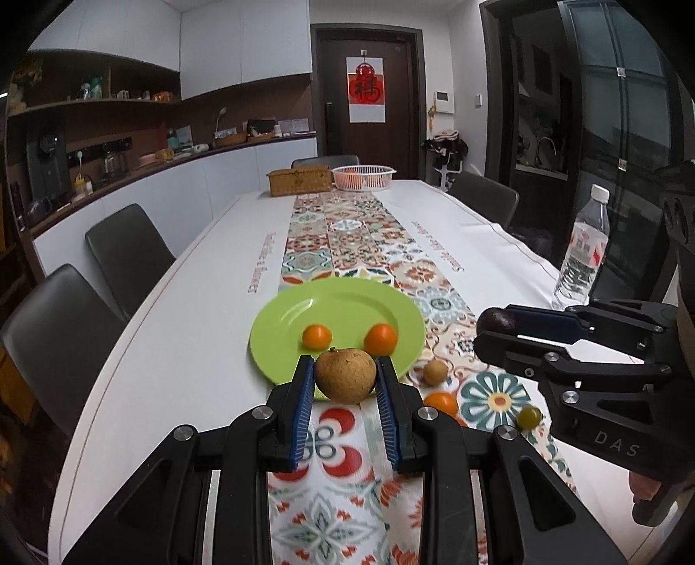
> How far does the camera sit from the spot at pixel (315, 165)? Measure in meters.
1.240m
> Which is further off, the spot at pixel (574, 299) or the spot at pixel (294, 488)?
the spot at pixel (574, 299)
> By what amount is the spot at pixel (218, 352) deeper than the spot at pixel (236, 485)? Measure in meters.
0.277m
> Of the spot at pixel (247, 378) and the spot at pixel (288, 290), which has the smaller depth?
the spot at pixel (247, 378)
